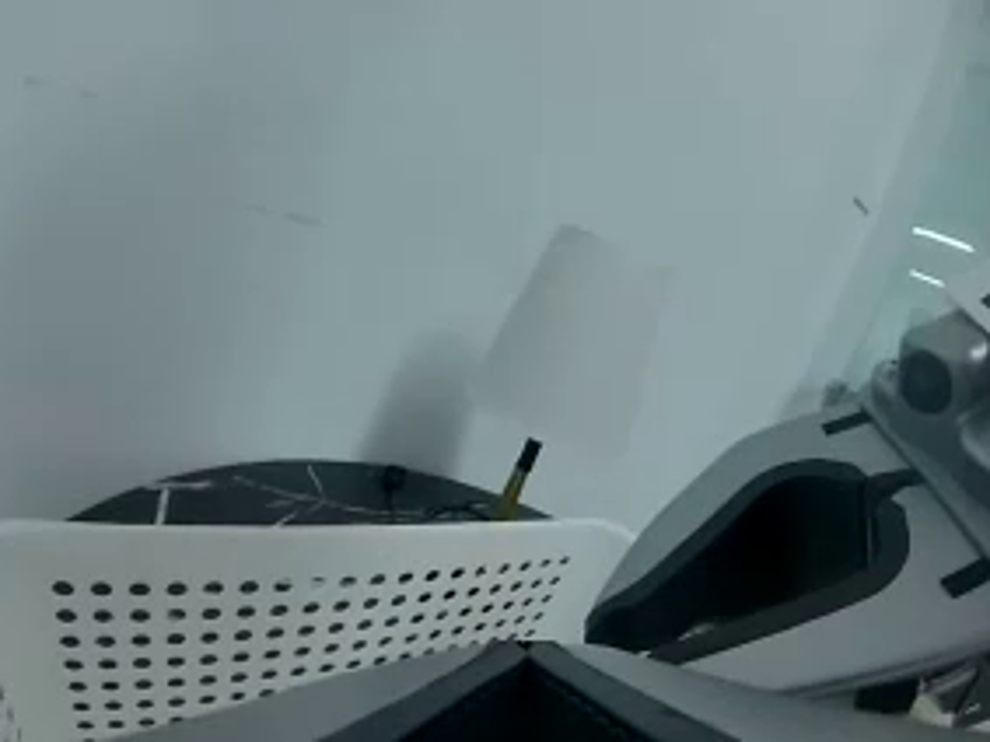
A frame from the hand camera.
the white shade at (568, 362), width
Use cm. ~12.8 centimeters
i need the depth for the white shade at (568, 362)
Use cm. ~43.1 centimeters
